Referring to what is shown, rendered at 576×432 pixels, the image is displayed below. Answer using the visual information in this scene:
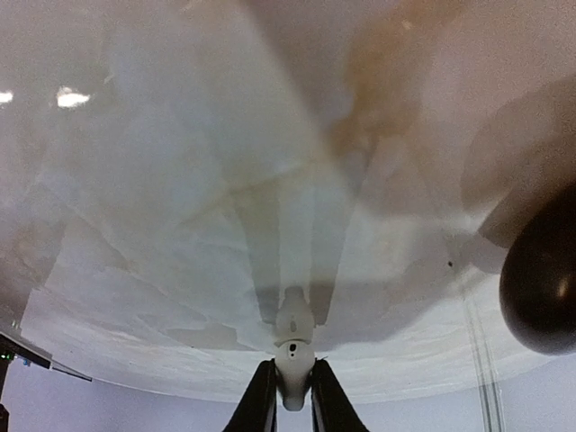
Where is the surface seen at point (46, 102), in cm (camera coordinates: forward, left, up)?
(2.6, 2.9, 1.3)

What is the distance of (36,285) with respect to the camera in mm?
70

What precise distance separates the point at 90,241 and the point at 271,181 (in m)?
0.038

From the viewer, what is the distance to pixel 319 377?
0.078 meters

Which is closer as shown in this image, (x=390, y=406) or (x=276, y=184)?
(x=276, y=184)

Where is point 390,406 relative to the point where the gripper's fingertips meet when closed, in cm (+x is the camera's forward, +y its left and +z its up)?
(34.4, -17.1, -27.5)

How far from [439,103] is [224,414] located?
1.575ft

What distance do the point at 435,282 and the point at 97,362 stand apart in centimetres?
23.5

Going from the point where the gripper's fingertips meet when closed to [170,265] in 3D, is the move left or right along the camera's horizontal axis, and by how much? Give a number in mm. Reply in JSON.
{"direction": "left", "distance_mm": 24}

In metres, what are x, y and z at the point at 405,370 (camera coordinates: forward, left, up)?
(0.154, -0.067, -0.090)

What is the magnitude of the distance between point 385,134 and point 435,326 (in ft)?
0.258

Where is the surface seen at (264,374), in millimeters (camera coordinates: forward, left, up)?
(81, 7, -46)

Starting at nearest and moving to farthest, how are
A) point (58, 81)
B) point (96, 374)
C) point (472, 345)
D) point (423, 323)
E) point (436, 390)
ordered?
1. point (58, 81)
2. point (423, 323)
3. point (472, 345)
4. point (96, 374)
5. point (436, 390)

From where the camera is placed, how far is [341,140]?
0.032 m

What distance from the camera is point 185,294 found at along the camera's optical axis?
0.065 m

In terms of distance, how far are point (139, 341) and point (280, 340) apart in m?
0.060

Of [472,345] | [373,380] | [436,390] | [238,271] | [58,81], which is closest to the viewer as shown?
[58,81]

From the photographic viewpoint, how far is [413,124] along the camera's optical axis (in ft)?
0.099

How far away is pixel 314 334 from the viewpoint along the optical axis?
3.42 inches

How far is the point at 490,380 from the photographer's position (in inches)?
13.75

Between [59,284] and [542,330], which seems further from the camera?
[59,284]

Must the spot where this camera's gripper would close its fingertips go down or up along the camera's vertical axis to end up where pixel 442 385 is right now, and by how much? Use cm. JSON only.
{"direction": "down", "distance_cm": 13.4}

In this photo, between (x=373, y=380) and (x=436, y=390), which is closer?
(x=373, y=380)

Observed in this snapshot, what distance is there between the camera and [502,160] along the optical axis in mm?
33

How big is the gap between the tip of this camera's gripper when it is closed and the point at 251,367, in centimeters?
4.7

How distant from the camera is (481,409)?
450 millimetres

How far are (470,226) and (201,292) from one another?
0.054 m
